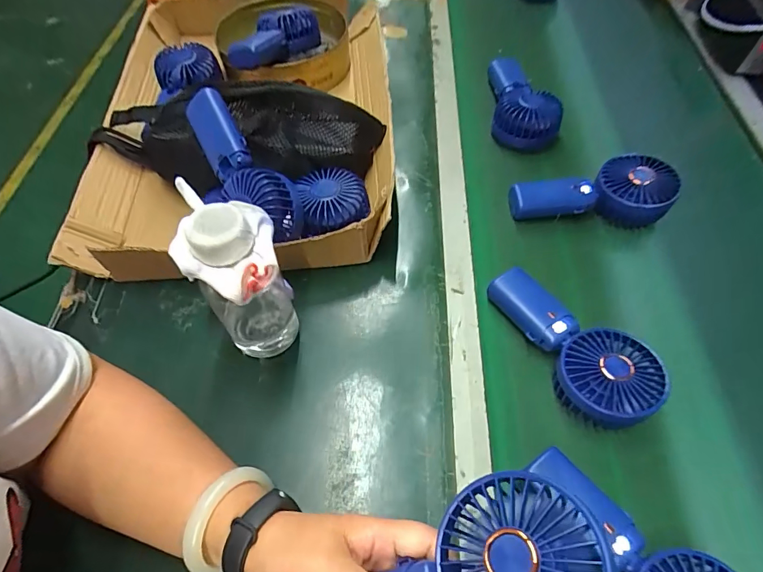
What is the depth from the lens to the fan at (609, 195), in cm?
50.0
